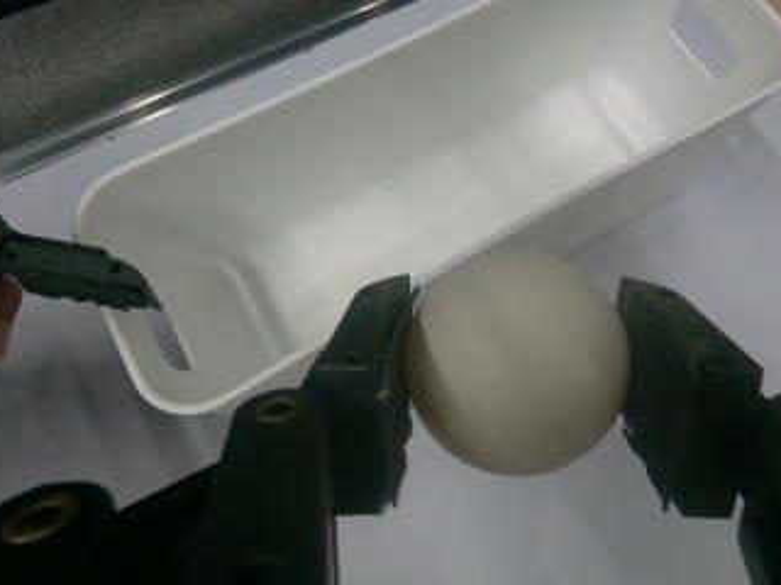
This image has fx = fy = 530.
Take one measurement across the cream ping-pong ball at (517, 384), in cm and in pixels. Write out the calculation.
True span ≈ 4.1 cm
Opposite edges: (517, 249), (517, 474)
Span in pixels = 474 − 249 = 225 px
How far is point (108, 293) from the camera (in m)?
0.163
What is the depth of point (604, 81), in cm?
30.9
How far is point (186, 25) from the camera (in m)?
1.175
